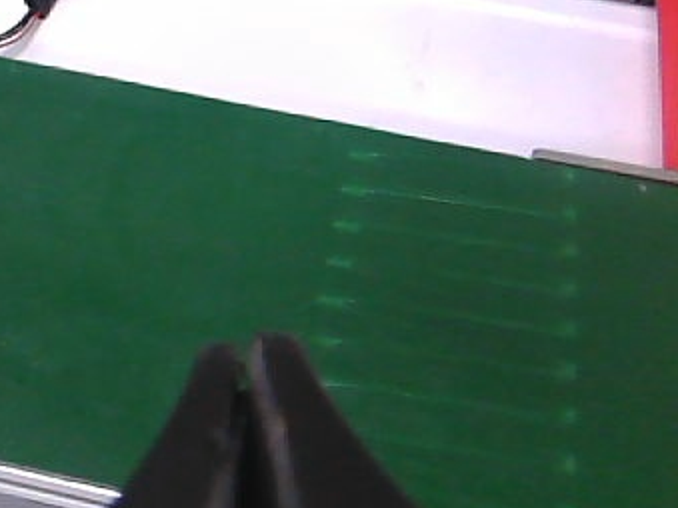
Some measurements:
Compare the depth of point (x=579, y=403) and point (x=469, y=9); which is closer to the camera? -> point (x=579, y=403)
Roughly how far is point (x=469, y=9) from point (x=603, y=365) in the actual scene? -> approximately 0.241 m
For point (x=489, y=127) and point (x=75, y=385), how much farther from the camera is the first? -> approximately 0.164 m
